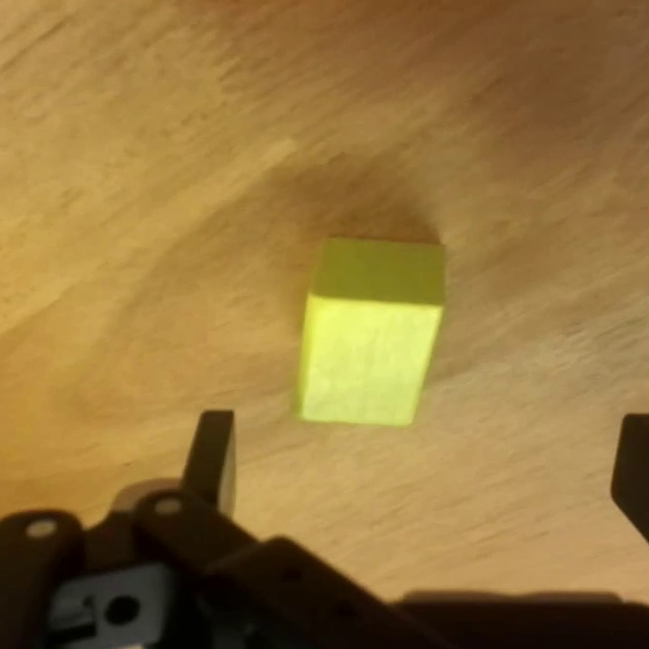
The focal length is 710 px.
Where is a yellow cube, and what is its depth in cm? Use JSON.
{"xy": [370, 336], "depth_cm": 15.3}
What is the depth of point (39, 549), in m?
0.101
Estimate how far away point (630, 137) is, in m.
0.157
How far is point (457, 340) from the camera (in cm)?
18.9
